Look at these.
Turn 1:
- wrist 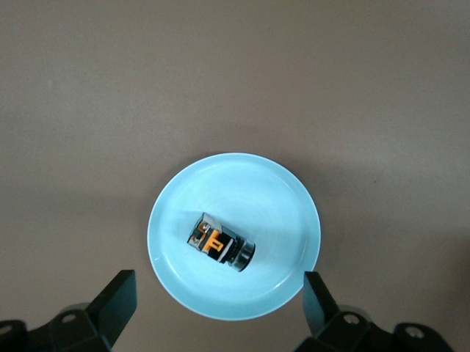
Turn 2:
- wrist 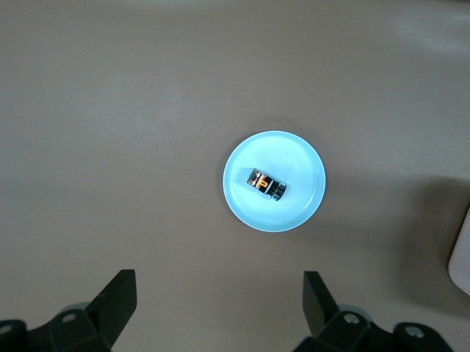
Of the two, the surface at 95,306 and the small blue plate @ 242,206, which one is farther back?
small blue plate @ 242,206

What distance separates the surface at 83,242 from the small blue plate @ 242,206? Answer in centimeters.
32.7

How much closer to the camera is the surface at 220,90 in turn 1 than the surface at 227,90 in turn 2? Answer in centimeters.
21.6

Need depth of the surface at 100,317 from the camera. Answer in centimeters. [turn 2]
11.5

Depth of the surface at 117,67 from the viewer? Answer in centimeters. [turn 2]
52.4

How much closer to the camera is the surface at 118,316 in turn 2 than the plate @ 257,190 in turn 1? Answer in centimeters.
18.5

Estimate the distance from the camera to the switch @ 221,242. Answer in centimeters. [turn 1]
28.7

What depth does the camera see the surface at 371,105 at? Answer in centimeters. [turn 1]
31.6

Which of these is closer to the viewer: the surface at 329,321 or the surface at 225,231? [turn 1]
surface at 329,321

